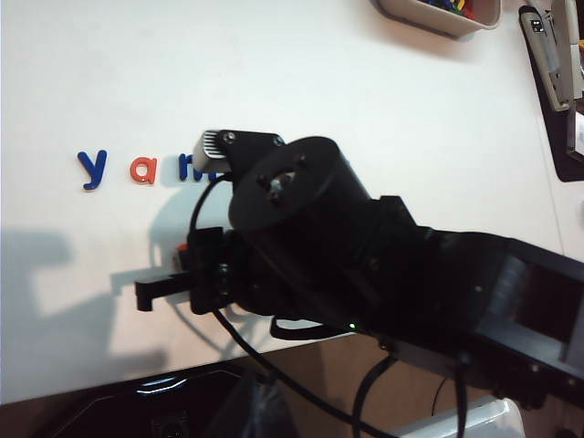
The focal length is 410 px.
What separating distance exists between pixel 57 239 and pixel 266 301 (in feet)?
0.624

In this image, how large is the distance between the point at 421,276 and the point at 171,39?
34.0 cm

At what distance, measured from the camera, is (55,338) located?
1.055 feet

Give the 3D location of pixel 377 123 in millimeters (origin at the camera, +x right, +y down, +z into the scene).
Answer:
(92, -115, 493)

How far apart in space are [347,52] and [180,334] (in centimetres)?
36.3

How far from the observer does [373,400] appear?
4.264 ft

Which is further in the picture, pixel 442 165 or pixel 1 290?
pixel 442 165

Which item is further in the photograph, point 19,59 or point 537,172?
point 537,172

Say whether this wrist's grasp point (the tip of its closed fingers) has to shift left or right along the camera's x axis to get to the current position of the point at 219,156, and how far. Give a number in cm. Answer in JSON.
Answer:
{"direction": "left", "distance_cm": 4.3}

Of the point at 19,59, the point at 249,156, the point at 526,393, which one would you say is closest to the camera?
the point at 526,393

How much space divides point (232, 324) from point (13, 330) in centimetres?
16.8

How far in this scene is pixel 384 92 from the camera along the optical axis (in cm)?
50.7

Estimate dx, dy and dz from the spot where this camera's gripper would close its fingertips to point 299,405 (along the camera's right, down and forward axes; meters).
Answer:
(0.009, 0.495, 1.099)

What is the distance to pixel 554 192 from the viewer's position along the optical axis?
61.2cm

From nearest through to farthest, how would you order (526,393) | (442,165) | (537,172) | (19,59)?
(526,393), (19,59), (442,165), (537,172)

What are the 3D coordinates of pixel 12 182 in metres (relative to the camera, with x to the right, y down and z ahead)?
(-0.226, -0.030, 0.327)

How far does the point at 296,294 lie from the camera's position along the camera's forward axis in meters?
0.240

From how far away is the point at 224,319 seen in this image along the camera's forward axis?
35.9 cm

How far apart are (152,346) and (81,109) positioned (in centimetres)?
21.2

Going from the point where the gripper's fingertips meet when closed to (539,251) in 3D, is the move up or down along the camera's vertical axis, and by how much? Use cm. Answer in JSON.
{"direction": "up", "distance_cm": 2.5}

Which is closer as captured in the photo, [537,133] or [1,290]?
[1,290]

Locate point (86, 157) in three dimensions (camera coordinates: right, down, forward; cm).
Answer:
(-17.9, -5.3, 34.9)

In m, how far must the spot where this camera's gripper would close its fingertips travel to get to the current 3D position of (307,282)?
0.095

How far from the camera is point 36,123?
34.1 cm

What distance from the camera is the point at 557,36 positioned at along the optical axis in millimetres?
615

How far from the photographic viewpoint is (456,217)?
521mm

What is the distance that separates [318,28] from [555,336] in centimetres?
42.3
